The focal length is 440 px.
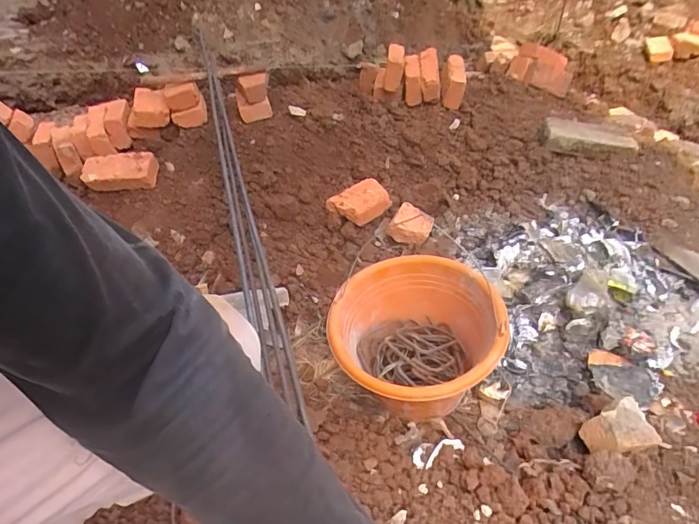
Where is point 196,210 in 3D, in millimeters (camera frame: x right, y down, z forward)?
(-340, -116, 989)

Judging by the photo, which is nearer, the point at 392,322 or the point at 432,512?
the point at 432,512

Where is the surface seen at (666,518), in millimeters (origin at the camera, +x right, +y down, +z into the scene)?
(396, 320, 556)

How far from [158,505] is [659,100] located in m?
1.87

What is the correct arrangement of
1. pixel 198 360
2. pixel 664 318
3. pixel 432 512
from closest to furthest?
1. pixel 198 360
2. pixel 432 512
3. pixel 664 318

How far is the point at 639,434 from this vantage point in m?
0.61

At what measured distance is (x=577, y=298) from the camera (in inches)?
31.13

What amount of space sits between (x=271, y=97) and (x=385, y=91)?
0.28 m

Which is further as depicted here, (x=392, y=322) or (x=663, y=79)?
(x=663, y=79)

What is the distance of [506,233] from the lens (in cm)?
87.9

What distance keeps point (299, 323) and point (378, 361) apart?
18.9 centimetres

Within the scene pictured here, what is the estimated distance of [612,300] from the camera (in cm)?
79.5

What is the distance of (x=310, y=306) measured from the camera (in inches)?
33.51

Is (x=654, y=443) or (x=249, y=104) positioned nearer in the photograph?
(x=654, y=443)

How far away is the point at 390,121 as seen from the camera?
1.07 meters

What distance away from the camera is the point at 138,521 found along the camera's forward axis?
1.875 feet

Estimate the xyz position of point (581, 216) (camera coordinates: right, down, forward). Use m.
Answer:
(0.522, -0.102, 0.999)

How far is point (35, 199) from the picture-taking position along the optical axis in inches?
8.50

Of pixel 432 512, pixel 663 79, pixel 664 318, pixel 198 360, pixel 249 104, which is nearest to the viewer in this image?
pixel 198 360

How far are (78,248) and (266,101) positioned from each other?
91.2 centimetres

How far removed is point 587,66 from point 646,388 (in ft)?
4.85

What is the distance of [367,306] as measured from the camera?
731mm

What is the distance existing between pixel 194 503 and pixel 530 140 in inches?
41.42
